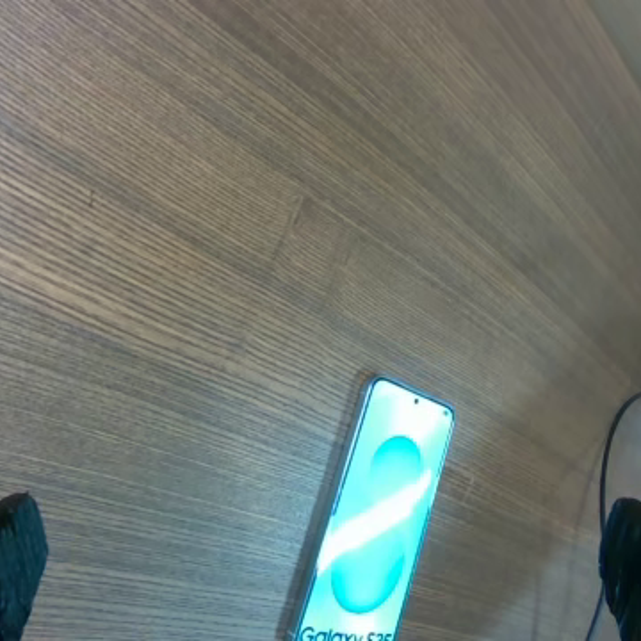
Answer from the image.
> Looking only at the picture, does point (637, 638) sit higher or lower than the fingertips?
Point (637, 638) is lower in the picture.
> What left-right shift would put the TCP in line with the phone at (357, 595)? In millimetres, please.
Should be 14 millimetres right.
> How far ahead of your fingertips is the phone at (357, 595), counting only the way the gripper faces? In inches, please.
Looks like 5 inches.
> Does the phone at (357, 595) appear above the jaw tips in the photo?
No.
